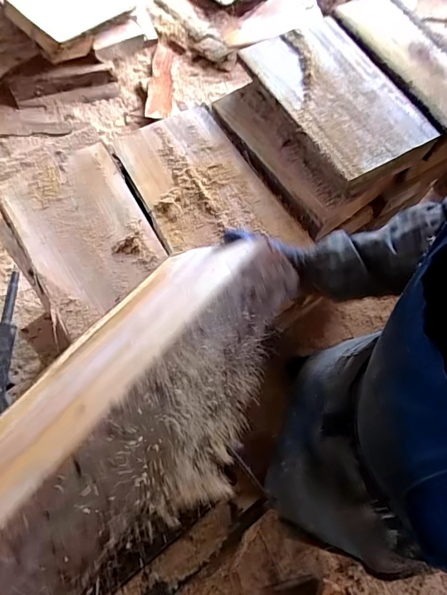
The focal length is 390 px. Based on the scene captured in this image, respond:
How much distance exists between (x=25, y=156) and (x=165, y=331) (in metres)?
0.781

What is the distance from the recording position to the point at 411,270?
1.624ft

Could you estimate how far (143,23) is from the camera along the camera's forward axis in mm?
2196

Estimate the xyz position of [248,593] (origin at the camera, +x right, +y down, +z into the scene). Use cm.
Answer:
(7.8, 92.2, 114.5)

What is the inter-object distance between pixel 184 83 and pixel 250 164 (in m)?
1.332

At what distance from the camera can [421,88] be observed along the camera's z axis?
0.984 meters

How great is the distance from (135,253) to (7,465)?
1.866 feet

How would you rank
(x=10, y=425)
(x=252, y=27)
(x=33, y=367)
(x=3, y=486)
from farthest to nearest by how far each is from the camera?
(x=252, y=27) → (x=33, y=367) → (x=10, y=425) → (x=3, y=486)

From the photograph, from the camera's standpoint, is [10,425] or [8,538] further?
[10,425]

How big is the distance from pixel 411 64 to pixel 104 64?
1.594 metres

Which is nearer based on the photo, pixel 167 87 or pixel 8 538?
pixel 8 538

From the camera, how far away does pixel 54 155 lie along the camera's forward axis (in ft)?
3.325

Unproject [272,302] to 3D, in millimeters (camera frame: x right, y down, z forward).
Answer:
(63, 8, 500)

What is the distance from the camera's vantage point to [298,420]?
2.627 feet

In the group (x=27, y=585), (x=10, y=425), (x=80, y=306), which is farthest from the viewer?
(x=80, y=306)

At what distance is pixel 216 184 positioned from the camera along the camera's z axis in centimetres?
97.2

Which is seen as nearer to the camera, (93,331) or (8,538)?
(8,538)

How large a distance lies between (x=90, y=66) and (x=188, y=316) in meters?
2.031

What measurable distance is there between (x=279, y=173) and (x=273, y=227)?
0.162 m

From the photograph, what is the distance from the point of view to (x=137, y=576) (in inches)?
19.88

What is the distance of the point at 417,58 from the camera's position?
3.338 feet

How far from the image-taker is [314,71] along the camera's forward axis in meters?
1.000

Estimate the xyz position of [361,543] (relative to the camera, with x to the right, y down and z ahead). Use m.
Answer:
(0.195, 0.349, 0.522)
